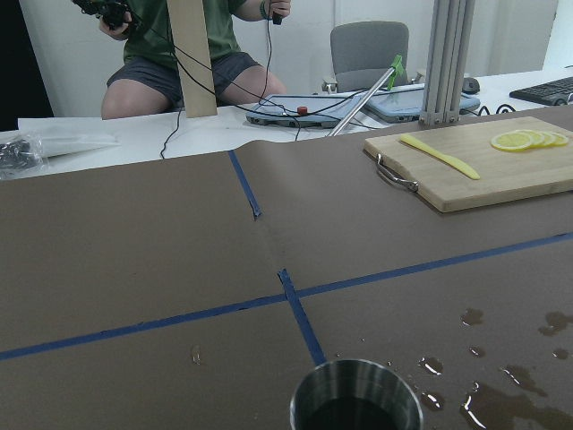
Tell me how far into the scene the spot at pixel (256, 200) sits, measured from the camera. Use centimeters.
55.1 cm
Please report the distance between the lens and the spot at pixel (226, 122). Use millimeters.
1210 mm
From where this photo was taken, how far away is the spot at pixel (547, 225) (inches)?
18.4 in
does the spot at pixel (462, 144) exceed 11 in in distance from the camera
Yes
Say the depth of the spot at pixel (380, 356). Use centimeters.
31.9 cm
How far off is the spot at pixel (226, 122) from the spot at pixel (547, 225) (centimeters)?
92.4 cm
